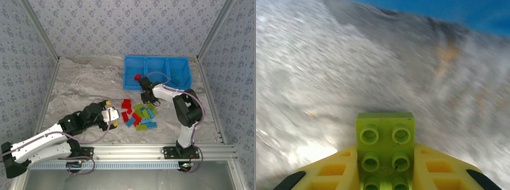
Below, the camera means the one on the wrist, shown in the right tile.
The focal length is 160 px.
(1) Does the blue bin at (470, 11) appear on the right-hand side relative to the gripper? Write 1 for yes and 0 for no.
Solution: 1
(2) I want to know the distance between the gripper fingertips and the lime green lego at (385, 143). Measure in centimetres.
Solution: 1.7 centimetres.
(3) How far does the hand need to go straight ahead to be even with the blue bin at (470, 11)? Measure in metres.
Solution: 0.028 metres.
